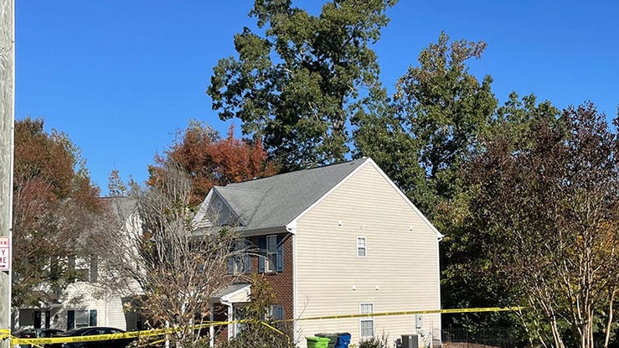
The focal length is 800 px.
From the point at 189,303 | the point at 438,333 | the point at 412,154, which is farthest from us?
the point at 412,154

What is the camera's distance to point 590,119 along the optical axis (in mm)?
11771

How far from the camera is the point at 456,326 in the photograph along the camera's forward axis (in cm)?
3860

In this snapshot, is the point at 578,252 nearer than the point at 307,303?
Yes

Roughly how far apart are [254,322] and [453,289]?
28.8 m

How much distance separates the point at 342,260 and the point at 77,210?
12.4 meters

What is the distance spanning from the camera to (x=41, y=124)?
42008mm

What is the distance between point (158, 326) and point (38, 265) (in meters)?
8.67

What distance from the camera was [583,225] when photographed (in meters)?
11.6

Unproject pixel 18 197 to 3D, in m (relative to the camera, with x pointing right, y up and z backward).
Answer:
(-12.21, -0.99, -34.14)

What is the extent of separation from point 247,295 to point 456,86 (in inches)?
847

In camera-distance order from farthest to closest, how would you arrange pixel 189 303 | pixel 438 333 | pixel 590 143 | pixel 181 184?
pixel 438 333 > pixel 181 184 > pixel 189 303 > pixel 590 143

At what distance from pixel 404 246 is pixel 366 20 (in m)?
19.6

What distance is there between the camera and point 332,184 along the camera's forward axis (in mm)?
33247

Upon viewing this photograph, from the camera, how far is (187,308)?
13.9 m

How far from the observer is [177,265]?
1597cm

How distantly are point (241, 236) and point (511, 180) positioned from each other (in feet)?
68.0

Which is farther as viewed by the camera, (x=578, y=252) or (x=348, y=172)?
(x=348, y=172)

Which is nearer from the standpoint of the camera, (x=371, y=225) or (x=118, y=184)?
(x=371, y=225)

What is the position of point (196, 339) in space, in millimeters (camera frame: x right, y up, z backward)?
(-1702, -2491, -12079)

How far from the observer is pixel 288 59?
49820 millimetres

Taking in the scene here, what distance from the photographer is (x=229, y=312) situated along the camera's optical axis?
30.5 metres

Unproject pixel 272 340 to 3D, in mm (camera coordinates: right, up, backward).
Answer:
(-558, -2539, -12126)
